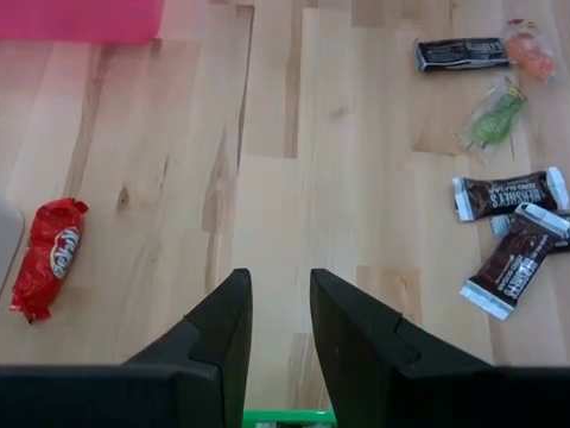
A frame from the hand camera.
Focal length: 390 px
> if the fingers only open to 0.06 m, is the candy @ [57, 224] narrow enough for them?
Yes.
> Tell me the move, in the camera's own directions (left/right, up/down, forward/back), that brings the candy @ [57, 224] to where the translucent red plastic basket @ [120, 21] is.
Right 0.027 m; up 0.162 m; forward 0.048 m.
